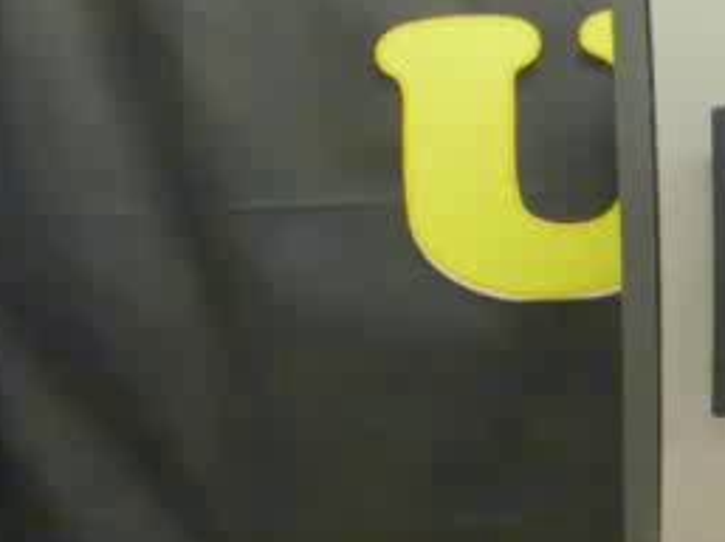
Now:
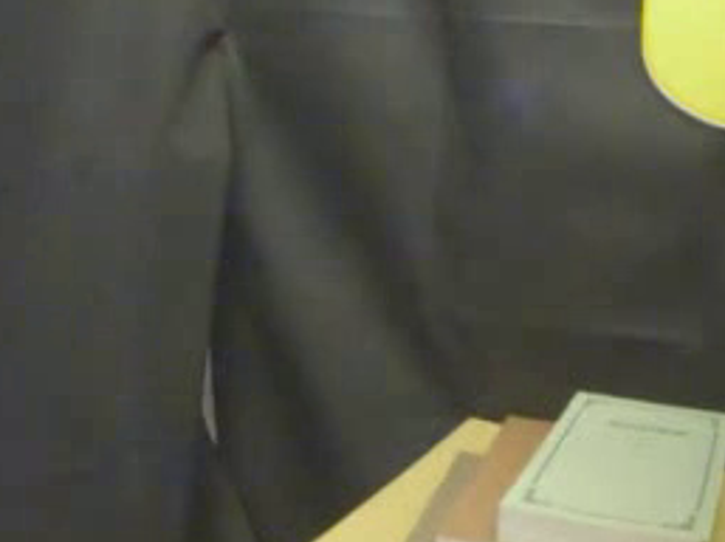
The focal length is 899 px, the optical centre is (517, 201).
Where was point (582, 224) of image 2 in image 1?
[373, 422]
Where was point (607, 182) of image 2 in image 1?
[391, 373]
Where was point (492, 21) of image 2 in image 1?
[235, 203]
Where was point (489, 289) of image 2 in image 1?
[286, 501]
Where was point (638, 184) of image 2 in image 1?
[426, 372]
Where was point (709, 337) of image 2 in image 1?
[532, 529]
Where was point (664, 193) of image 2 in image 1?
[455, 378]
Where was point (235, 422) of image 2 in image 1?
out of view
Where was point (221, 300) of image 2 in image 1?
[5, 534]
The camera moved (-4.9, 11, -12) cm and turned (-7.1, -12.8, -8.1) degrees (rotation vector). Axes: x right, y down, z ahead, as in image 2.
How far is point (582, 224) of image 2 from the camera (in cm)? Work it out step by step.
Same point in image 1: (373, 422)
Lens distortion: too large to triangulate
Depth ≈ 109.6 cm
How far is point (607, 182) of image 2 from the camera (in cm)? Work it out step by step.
Same point in image 1: (391, 373)
Lens distortion: too large to triangulate
Depth ≈ 108.2 cm
